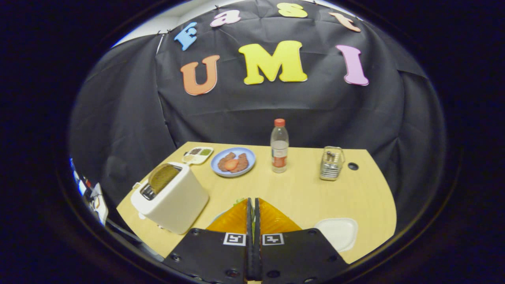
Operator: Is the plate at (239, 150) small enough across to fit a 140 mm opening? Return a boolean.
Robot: false
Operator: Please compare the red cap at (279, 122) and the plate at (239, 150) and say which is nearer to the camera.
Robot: the red cap
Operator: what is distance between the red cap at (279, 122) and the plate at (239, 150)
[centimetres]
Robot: 31.7 cm
